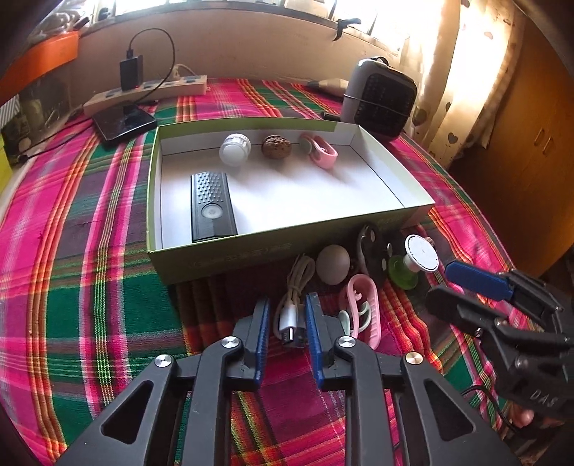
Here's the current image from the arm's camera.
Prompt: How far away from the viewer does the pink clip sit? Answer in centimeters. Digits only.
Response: 12.4

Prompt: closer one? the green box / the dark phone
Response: green box

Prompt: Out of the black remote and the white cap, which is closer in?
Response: black remote

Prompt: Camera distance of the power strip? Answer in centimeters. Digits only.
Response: 27.7

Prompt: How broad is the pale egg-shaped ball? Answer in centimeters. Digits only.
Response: 2.2

